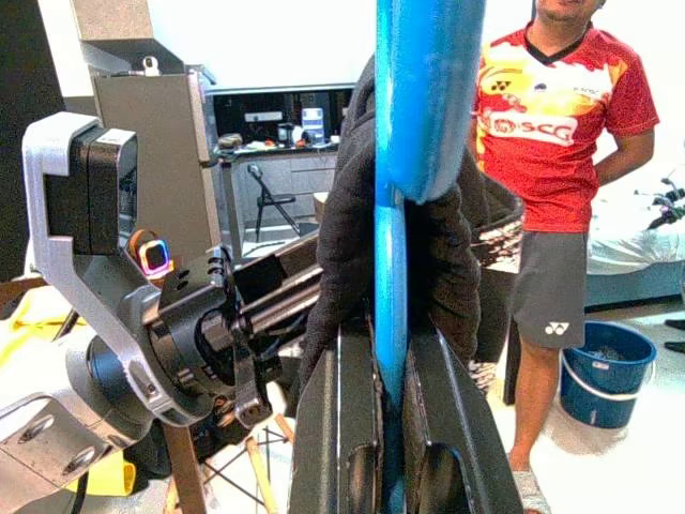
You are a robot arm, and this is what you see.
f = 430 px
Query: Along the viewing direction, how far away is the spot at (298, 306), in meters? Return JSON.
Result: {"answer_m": 0.139}
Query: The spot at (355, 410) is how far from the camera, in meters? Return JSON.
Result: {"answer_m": 0.068}
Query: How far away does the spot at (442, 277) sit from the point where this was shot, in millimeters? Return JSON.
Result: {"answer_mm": 98}
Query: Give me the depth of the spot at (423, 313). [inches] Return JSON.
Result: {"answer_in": 3.5}
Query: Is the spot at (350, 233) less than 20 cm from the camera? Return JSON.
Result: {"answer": true}
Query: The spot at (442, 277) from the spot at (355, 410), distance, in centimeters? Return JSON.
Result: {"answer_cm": 4.1}
